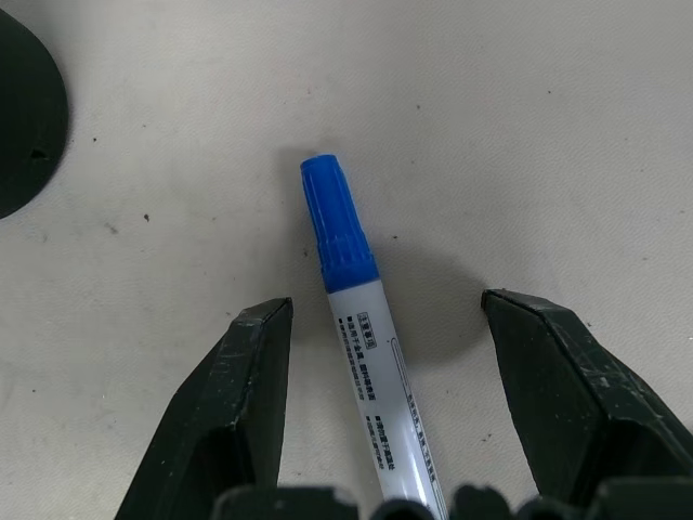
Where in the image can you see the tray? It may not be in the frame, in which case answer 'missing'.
missing
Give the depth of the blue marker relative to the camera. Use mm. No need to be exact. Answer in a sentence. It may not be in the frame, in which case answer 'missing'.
It's roughly 102 millimetres from the lens.
